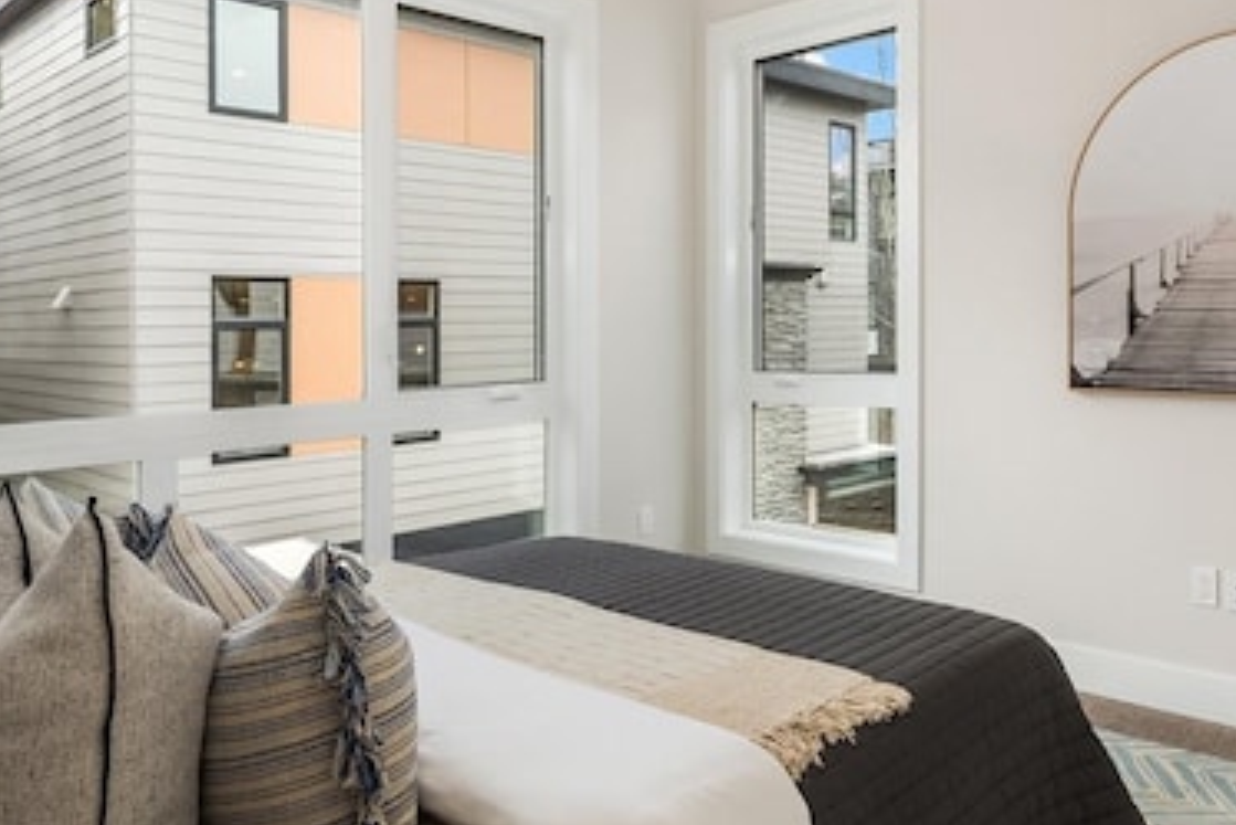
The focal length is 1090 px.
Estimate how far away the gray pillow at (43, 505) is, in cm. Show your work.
Edge pixels: (11, 485), (76, 519)
Physical size ≈ 10.5 cm
Size in the image = √((76 - 11)² + (519 - 485)²) = 73 px
Distance from the camera = focal length × physical size / size in the image = 1090 × 10.5 / 73 = 156.8 cm
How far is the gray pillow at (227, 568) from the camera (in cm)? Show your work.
Edge pixels: (160, 519), (283, 598)
Physical size ≈ 19.0 cm
Size in the image = √((283 - 160)² + (598 - 519)²) = 146 px
Distance from the camera = focal length × physical size / size in the image = 1090 × 19.0 / 146 = 141.8 cm
